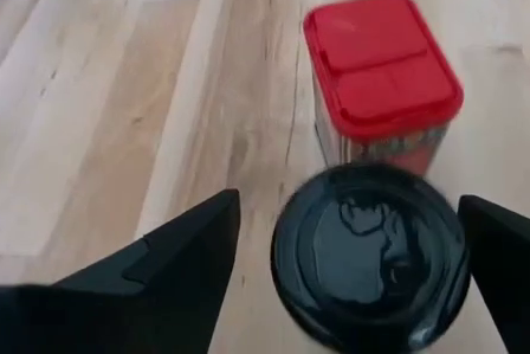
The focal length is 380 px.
(1) Dragging the red tin at 382,77 to the left in the image: toward the centre or away from the centre? Return JSON.
Solution: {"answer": "toward the centre"}
(2) Suppose another picture is butted against this photo's left edge. Is the dark-lidded jar at 367,253 nearer that shared border than the opposite edge? Return JSON.
Solution: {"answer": "no"}
